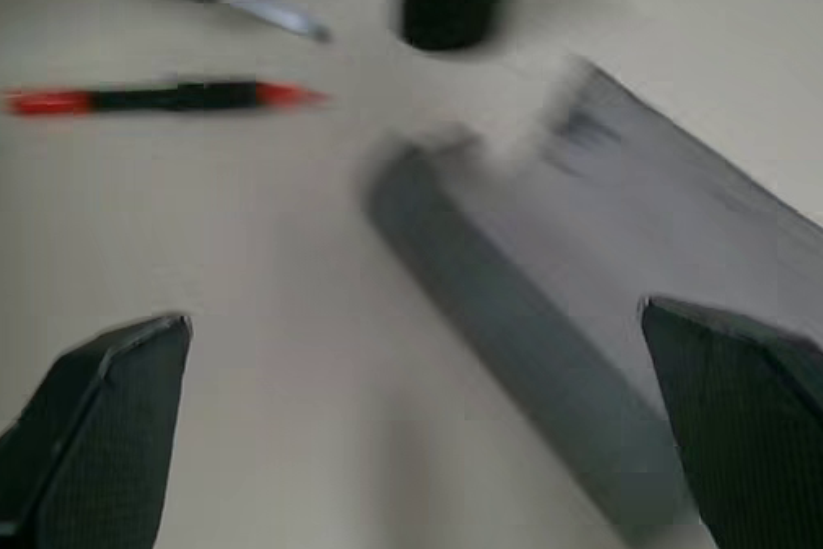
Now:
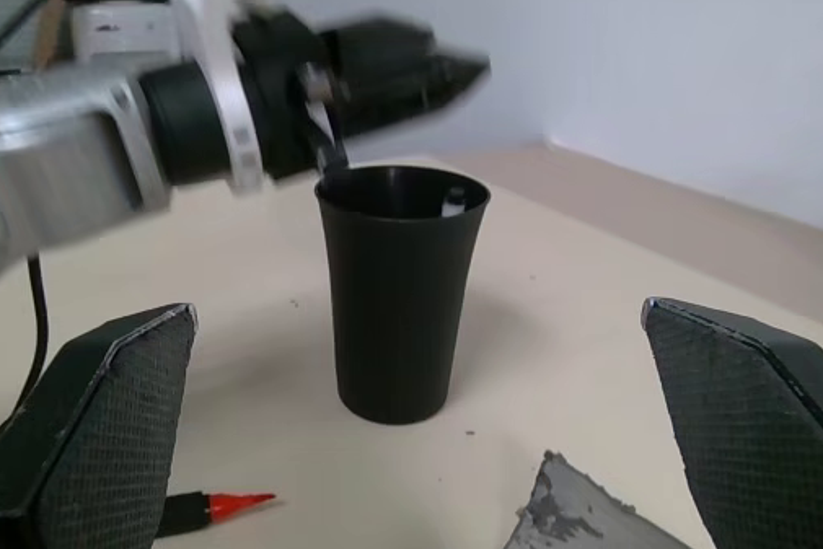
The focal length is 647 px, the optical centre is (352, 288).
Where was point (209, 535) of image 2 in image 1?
[260, 116]
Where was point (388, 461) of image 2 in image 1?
[434, 80]
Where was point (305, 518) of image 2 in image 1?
[349, 113]
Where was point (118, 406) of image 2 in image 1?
on the gripper
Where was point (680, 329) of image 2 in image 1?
on the gripper
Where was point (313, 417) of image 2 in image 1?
[366, 40]
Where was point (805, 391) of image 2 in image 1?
on the gripper
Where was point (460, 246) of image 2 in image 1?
out of view
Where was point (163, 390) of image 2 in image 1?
on the gripper
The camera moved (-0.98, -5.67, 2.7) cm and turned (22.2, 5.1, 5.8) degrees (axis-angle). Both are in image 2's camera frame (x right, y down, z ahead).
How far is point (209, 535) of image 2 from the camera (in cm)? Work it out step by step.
In image 1: (260, 116)
Lens distortion: small
Without the rotation = (260, 116) rotated by (-22.2, -5.1, -5.8) degrees = (198, 383)
Parallax in y = 383 − 535 = -152 px
Pixels from centre = 383 − 288 = 95 px
Depth = (focal length × move down − pixels from centre × move ahead) / parallax = (647 × (-5.67) − 95 × 2.7) / (-152) = (-3668.49 − 256.5) / (-152) = -3924.99 / (-152) = 25.8 cm
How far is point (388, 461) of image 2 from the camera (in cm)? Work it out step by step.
In image 1: (434, 80)
Lens distortion: small
Without the rotation = (434, 80) rotated by (-22.2, -5.1, -5.8) degrees = (365, 334)
Parallax in y = 334 − 461 = -127 px
Pixels from centre = 334 − 288 = 46 px
Depth = (focal length × move down − pixels from centre × move ahead) / parallax = (647 × (-5.67) − 46 × 2.7) / (-127) = (-3668.49 − 124.2) / (-127) = -3792.69 / (-127) = 29.9 cm
